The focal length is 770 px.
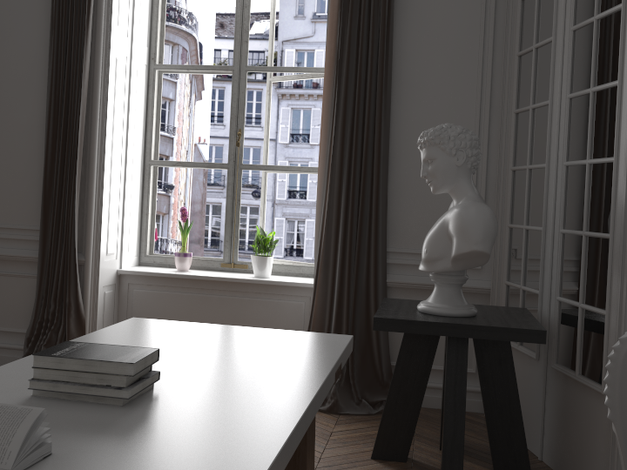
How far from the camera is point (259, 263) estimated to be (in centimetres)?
547

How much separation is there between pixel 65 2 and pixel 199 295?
2.22m

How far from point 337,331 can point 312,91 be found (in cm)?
430

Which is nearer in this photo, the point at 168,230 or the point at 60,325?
the point at 60,325

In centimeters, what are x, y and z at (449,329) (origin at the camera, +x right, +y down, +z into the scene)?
(60, 42, 345)

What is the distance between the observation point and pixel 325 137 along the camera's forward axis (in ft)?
15.9

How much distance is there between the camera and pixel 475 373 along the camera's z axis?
4866mm

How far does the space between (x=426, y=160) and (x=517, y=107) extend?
1.06 meters

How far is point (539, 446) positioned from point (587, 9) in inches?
85.9

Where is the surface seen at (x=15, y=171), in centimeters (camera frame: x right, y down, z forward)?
(-208, -44, 530)

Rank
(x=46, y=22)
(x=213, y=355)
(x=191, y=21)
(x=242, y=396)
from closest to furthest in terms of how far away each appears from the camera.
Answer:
1. (x=242, y=396)
2. (x=213, y=355)
3. (x=46, y=22)
4. (x=191, y=21)

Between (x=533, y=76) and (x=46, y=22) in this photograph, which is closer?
(x=533, y=76)

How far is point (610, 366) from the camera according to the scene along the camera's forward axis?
2359 mm

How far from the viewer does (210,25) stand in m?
8.57

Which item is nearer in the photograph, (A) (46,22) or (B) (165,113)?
(A) (46,22)

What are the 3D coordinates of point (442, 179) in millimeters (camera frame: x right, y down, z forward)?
(616, -264, 3677)

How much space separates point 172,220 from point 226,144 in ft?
3.47

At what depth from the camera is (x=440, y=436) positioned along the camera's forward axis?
4074mm

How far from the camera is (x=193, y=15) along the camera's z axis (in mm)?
8554

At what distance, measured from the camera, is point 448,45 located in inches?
190

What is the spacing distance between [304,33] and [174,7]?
4.90 feet

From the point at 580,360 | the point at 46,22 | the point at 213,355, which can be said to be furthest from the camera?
the point at 46,22

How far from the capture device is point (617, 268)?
3.30 meters
